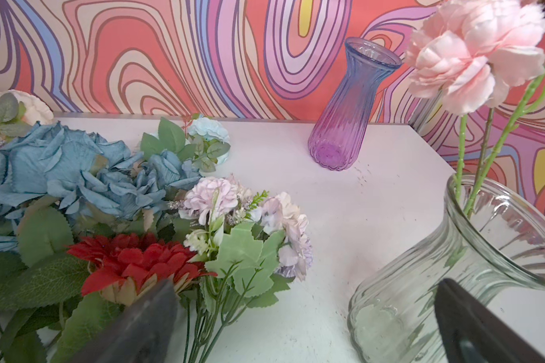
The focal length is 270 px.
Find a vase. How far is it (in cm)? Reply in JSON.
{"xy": [527, 256], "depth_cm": 21.2}
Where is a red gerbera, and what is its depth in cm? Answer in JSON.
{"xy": [131, 261], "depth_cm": 18.0}
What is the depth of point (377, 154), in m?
0.634
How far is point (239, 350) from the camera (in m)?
0.273
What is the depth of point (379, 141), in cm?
68.7
